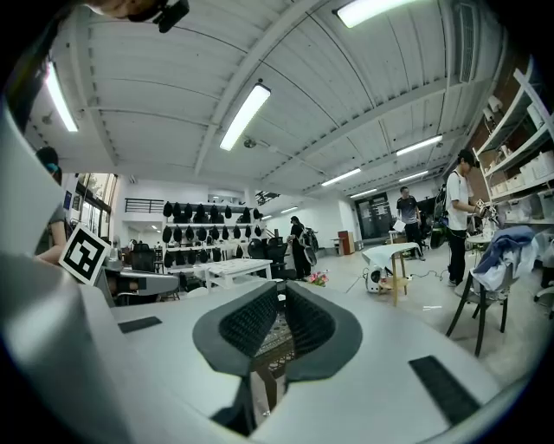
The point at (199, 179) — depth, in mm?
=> About 2958 mm from the camera.
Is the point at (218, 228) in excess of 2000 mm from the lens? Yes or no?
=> Yes.
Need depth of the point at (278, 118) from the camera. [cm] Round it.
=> About 188 cm from the camera.
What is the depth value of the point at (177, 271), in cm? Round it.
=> 187 cm.
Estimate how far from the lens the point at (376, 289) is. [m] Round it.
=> It's 1.54 m away.
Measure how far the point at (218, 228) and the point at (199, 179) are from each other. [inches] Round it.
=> ~57 in
